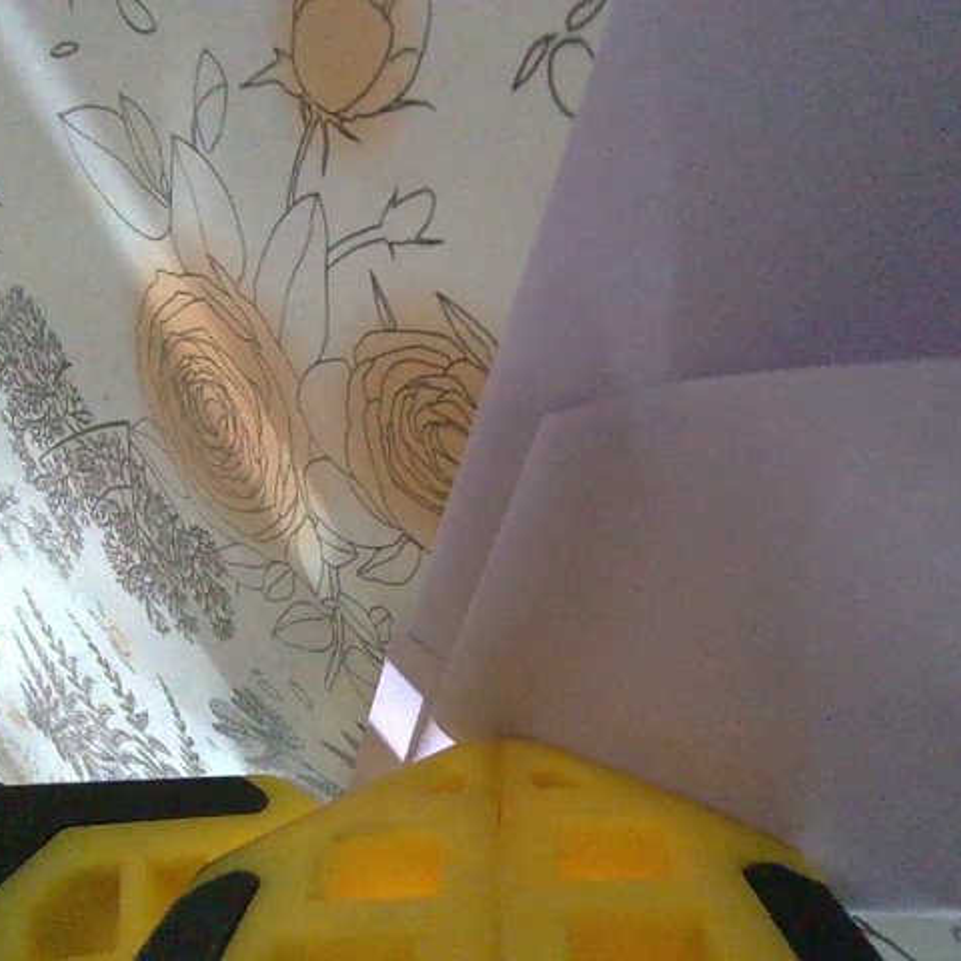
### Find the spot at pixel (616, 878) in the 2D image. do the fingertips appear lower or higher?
higher

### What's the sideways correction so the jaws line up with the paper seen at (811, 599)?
2.2 cm right

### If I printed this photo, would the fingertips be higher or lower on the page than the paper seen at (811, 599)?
lower

